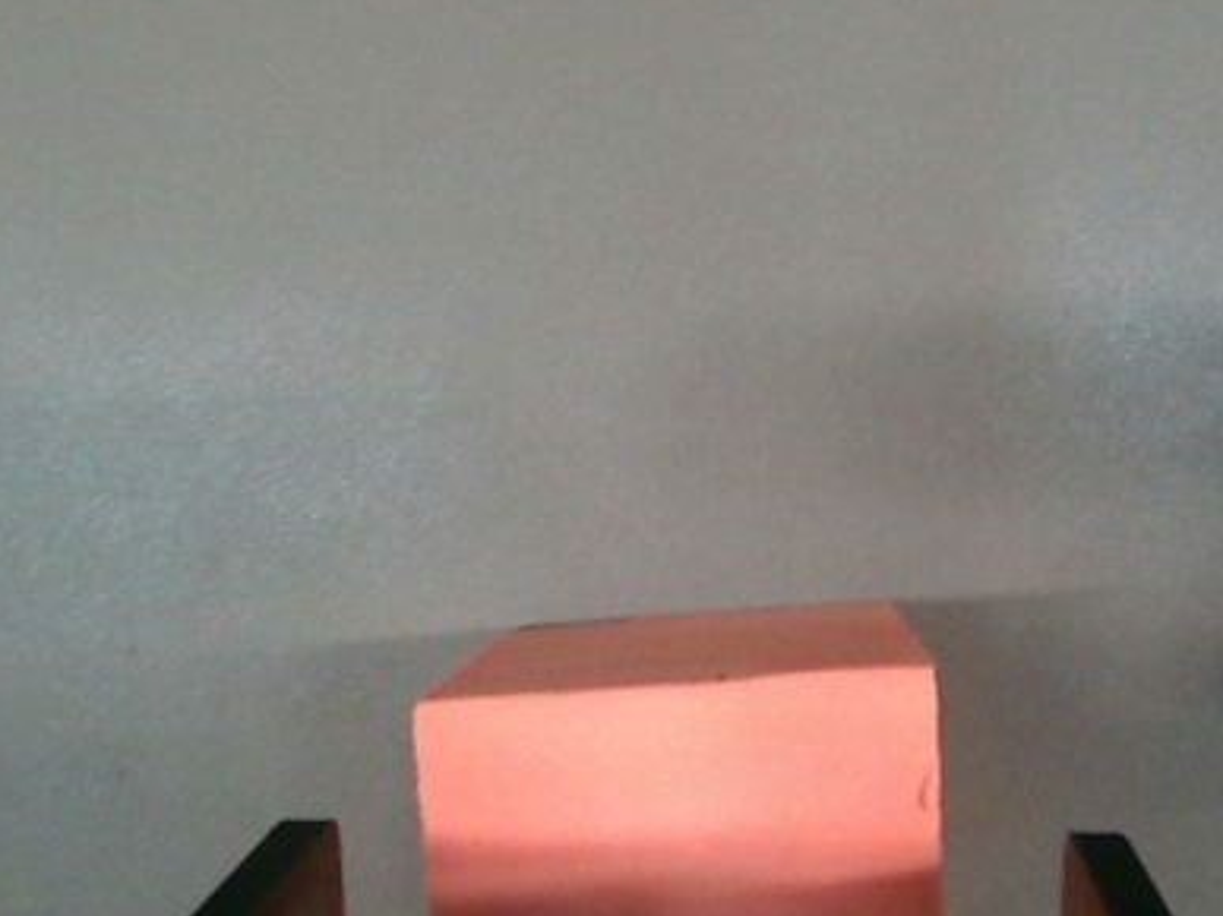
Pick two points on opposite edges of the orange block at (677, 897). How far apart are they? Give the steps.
Real size ≈ 6.3 cm
Edges: (429, 909), (944, 885)
Apparent size = √((944 − 429)² + (909 − 885)²) = 516 px
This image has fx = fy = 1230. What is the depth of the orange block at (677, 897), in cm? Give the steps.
Depth = focal length × real size ÷ apparent size = 1230 × 6.3 ÷ 516 = 15.0 cm
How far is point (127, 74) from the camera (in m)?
0.201
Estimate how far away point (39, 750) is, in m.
0.202
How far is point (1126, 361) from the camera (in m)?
0.203
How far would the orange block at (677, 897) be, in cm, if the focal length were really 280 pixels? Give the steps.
Depth = focal length × real size ÷ apparent size = 280 × 6.3 ÷ 516 = 3.4 cm
